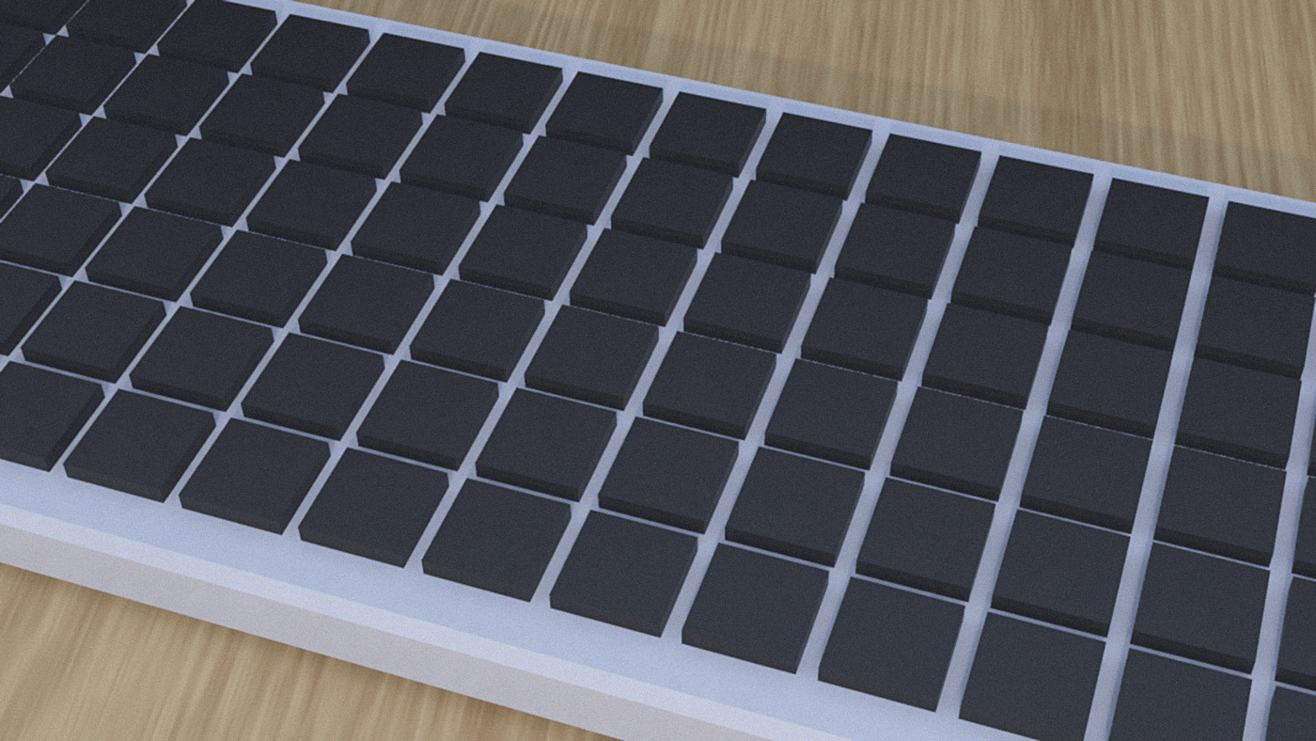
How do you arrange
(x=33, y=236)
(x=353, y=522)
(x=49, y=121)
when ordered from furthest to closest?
(x=49, y=121) > (x=33, y=236) > (x=353, y=522)

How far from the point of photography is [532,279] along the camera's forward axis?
31.1cm

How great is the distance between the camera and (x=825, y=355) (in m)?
0.300

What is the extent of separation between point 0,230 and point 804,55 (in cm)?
15.2

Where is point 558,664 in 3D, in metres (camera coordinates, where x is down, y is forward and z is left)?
(0.039, 0.263, 0.013)

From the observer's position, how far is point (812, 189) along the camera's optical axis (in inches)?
12.94

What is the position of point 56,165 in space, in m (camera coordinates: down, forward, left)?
(-0.035, 0.333, 0.102)

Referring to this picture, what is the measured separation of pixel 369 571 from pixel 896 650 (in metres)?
0.074

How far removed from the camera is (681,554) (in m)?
0.272

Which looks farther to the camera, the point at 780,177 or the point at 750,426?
the point at 780,177

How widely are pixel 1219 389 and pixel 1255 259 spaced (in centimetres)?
3.1

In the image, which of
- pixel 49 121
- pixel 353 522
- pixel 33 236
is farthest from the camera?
pixel 49 121

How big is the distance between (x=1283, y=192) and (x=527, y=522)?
15.8 cm

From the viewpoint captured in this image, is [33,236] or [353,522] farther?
[33,236]

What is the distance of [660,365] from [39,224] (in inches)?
4.24

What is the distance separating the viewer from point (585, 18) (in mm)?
389

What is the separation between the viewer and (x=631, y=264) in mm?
313

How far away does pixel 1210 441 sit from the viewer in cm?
28.5

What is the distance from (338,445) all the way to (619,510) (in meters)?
0.044

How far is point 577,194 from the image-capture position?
0.326m

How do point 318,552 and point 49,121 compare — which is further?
point 49,121

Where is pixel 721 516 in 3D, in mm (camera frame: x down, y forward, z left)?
(21, 280, -9)

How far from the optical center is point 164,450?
0.941 feet
